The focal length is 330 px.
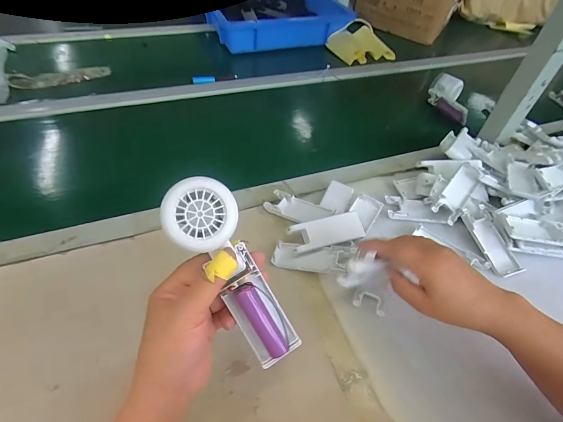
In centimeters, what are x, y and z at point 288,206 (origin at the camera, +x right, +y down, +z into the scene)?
(1.0, -0.7, 48.6)

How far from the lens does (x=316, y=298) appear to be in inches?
16.11

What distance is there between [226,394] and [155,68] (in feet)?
2.724

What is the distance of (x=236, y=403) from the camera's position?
1.067ft

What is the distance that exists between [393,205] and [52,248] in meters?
0.485

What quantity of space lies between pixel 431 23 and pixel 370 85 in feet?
0.947

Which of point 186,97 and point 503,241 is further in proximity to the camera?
point 186,97

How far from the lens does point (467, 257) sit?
17.89 inches

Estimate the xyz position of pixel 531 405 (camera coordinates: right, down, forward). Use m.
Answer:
(0.259, 0.201, 0.338)

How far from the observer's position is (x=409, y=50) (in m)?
1.043

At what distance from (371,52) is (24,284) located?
92.0cm

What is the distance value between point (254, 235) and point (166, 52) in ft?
2.159

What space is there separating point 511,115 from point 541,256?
0.272m

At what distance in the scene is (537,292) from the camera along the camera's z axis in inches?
17.07

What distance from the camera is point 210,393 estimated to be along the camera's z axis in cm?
32.6

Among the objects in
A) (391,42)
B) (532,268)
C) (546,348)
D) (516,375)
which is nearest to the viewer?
(546,348)

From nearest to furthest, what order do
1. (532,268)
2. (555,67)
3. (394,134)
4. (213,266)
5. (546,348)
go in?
(213,266), (546,348), (532,268), (555,67), (394,134)

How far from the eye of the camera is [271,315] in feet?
0.929

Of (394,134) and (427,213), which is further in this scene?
(394,134)

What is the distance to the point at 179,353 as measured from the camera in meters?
0.226

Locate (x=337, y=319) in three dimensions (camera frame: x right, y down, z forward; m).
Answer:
(0.067, 0.129, 0.392)

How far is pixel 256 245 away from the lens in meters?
0.448

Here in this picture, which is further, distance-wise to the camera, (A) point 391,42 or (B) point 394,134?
(B) point 394,134
